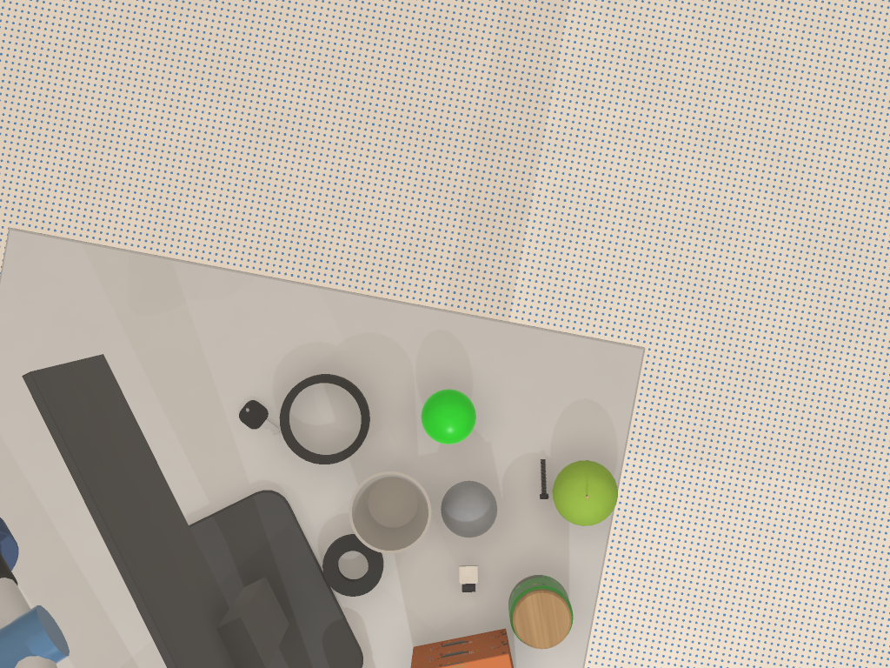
Query: How far from the camera would you say the ball @ (448, 417) is (feet)? Leave out the unit.
Result: 8
Query: The jar @ (540, 611) is how far from the camera (feet)? Leave out the unit.
Result: 7
Query: If I'm looking through this camera, how far away is the plug @ (468, 577) (feet)? Leave out the unit.
Result: 8
Query: Depth of pixel (294, 617) from the viewer (feet)? Leave out the unit.
Result: 8
Query: Hey, which is nearer the camera, pixel (508, 33) or pixel (241, 564)?
Result: pixel (241, 564)
Query: What distance separates pixel (39, 425) from the camera (feet)? Leave out the unit.
Result: 8
Query: For this image, is pixel (399, 551) less than 10ft away from the camera?
Result: Yes
